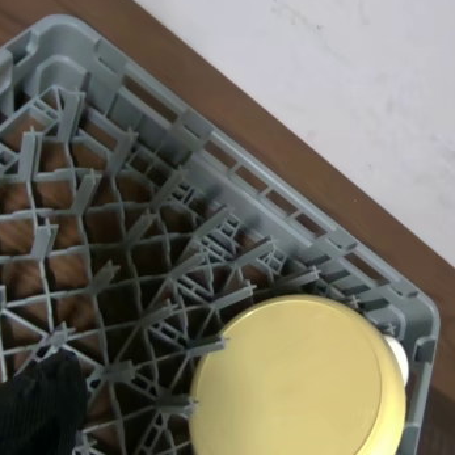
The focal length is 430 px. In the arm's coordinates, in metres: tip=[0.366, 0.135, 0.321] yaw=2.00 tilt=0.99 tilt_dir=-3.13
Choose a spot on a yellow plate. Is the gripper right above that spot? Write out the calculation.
Yellow plate: pixel (299, 394)
Where the gripper would land: (60, 395)
Offset right in the picture ≈ 0.159 m
Offset up in the picture ≈ 0.002 m
Picture right, in the arm's axes = (cos(yaw), sin(yaw)) = (cos(2.00), sin(2.00)) = (-0.416, 0.909)
Picture up, in the arm's axes = (-sin(yaw), cos(yaw)) = (-0.909, -0.416)
Move = offset right × picture right + offset up × picture up = 0.159 × (-0.416, 0.909) + 0.002 × (-0.909, -0.416) = (-0.068, 0.144) m
New position = tip + move = (0.366, 0.135) + (-0.068, 0.144) = (0.298, 0.279) m
Distance to move = √((-0.068)² + 0.144²) = 0.159 m
Lined up (within 0.02 m)? 0.159 ≥ 0.02, so no
